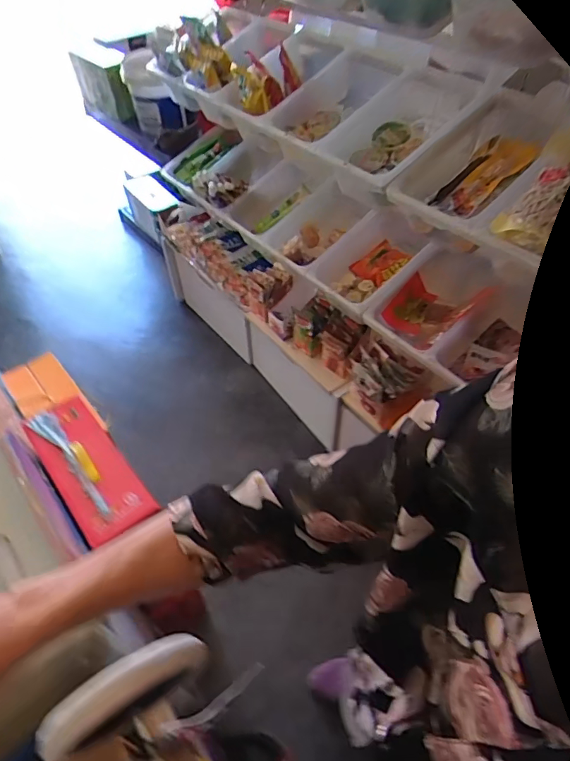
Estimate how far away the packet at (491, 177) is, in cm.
89.6
